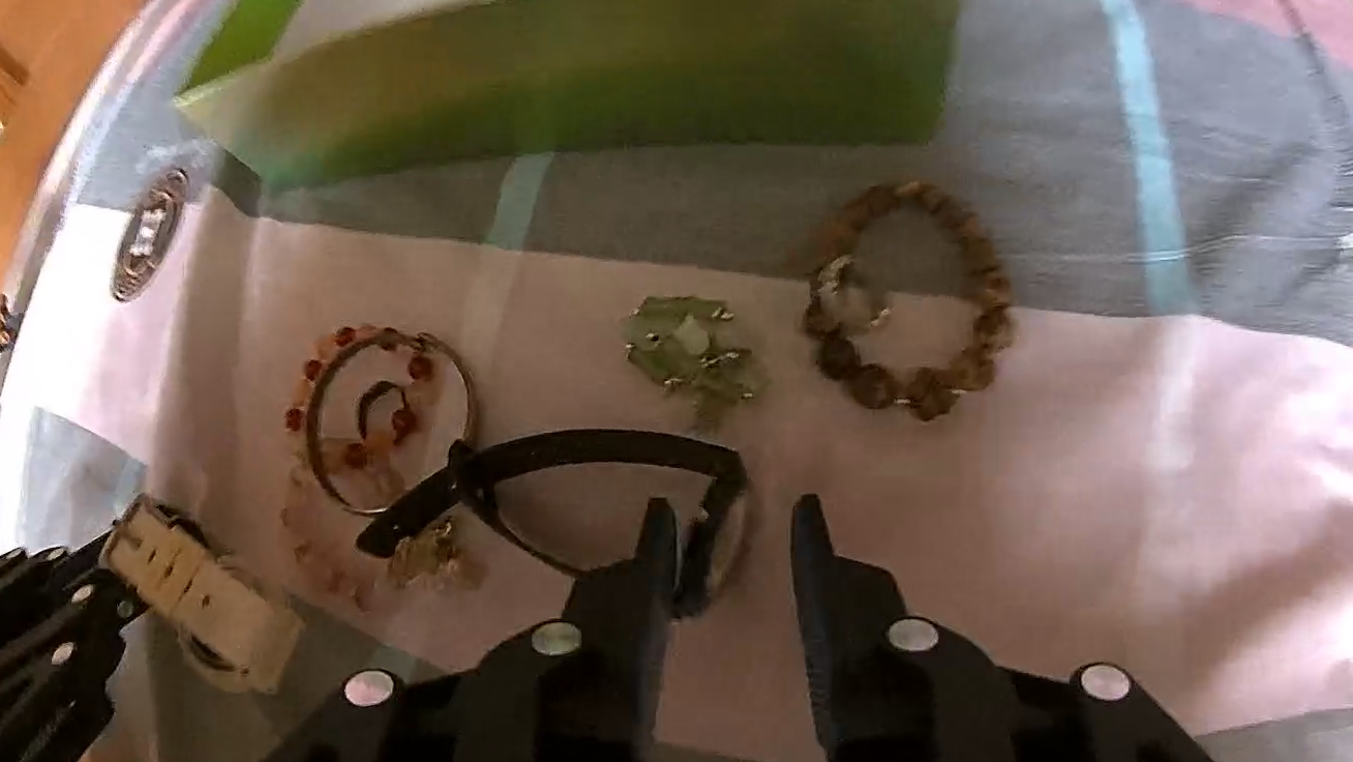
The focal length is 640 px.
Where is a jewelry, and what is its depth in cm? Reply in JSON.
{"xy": [928, 393], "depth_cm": 16.0}
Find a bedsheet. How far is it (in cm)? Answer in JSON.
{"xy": [1238, 109], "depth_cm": 17.7}
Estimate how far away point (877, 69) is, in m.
0.157
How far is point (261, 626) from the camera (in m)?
0.105
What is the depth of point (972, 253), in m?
0.174
